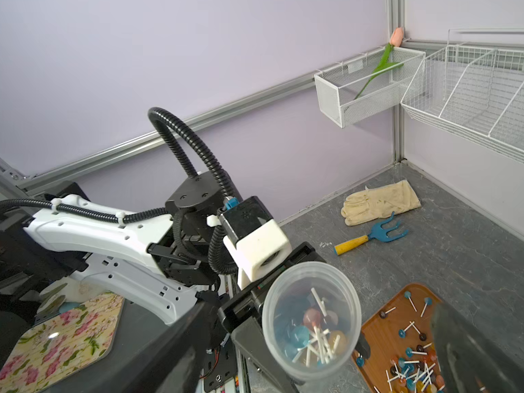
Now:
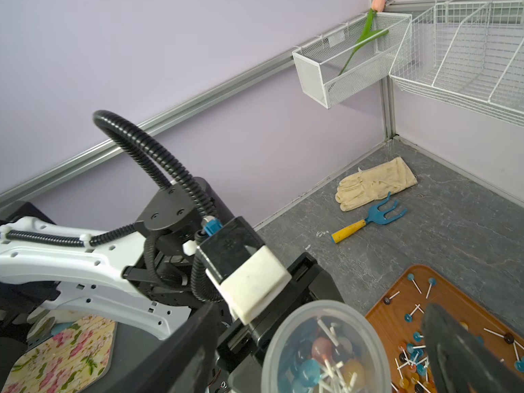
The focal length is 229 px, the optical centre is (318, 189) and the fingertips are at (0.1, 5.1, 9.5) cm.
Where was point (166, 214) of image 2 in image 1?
[193, 196]
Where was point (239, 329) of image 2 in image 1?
[244, 298]
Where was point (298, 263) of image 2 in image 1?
[298, 251]
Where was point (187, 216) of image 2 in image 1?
[210, 198]
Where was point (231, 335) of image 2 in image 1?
[237, 301]
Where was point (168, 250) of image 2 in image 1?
[191, 227]
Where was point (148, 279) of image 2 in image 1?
[168, 255]
